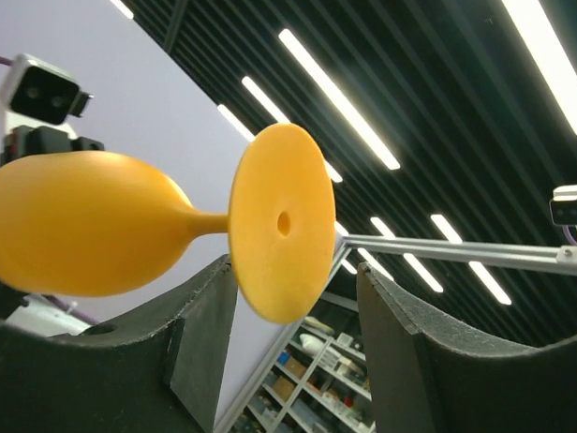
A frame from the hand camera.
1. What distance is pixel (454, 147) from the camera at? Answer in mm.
2108mm
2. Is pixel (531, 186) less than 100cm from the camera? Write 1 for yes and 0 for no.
0
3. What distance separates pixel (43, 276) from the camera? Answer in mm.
173mm
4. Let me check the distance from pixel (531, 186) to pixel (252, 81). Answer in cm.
208.2cm
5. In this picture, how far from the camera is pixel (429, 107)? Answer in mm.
2027mm
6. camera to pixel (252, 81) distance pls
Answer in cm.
290.3cm
